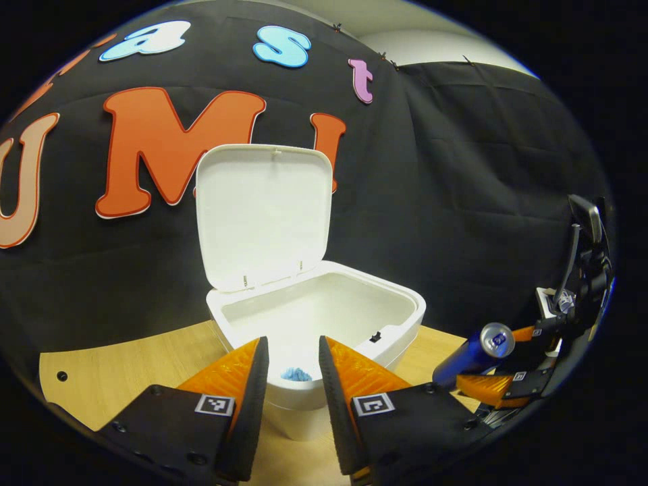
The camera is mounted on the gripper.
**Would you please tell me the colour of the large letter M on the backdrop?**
The large letter M is reddish-orange.

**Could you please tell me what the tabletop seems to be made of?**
The tabletop seems to be made of light-coloured wood.

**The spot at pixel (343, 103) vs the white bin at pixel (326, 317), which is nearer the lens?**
the white bin at pixel (326, 317)

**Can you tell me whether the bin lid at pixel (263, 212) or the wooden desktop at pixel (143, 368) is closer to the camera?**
the bin lid

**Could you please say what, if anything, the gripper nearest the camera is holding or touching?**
The gripper's fingers are open and don't appear to be holding anything, though a small light-blue item is visible between them.

